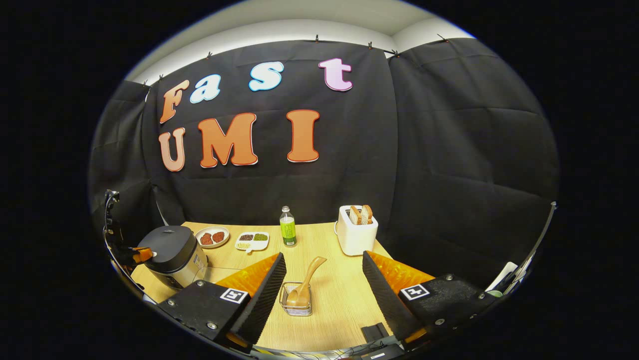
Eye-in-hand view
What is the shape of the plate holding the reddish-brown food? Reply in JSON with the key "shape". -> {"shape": "round"}
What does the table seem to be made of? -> Light-coloured wood
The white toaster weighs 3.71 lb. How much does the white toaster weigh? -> 3.71 lb
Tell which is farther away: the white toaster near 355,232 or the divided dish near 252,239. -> The divided dish
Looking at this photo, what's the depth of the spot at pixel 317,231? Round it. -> 78cm
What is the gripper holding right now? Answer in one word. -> Nothing
